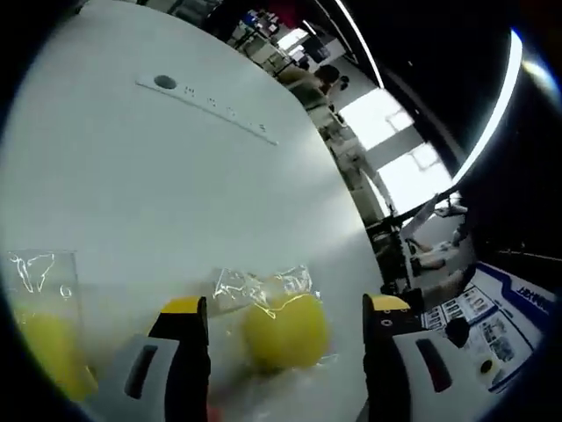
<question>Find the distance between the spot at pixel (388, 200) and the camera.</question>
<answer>The camera is 3.95 metres from the spot at pixel (388, 200).</answer>
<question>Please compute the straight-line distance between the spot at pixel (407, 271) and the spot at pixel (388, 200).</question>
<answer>I get 3.93 metres.</answer>
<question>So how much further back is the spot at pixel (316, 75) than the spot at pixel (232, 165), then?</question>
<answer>It's 1.15 metres farther away.</answer>
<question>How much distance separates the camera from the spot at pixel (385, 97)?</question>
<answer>4.04 metres.</answer>
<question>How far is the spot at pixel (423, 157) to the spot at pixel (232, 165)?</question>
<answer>Roughly 4.97 metres.</answer>
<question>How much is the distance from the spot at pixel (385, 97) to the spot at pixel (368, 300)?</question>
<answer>Around 5.92 metres, point to point.</answer>
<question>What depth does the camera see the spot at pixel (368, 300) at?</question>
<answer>0.09 metres.</answer>
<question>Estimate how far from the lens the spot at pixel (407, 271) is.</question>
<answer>Looks like 0.60 metres.</answer>
